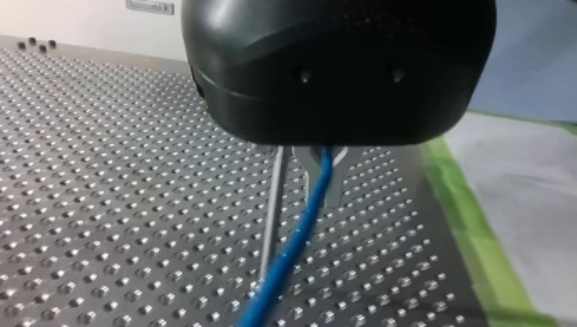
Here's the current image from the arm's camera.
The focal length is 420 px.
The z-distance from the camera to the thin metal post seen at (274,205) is 24 cm.
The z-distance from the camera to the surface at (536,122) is 68 cm.
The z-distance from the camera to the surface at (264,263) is 27 cm.
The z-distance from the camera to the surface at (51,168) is 37 cm.
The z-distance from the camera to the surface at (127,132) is 44 cm.
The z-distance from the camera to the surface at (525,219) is 41 cm.
